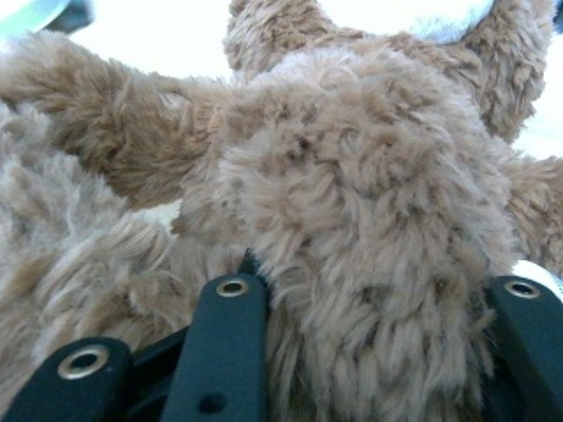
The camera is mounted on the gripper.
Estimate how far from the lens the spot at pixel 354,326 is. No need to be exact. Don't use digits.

seven centimetres

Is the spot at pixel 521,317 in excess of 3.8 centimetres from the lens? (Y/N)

Y

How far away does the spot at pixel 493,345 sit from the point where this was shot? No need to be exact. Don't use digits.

seven centimetres

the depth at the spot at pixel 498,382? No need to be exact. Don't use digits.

six centimetres

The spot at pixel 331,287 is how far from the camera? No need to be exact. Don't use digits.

seven centimetres

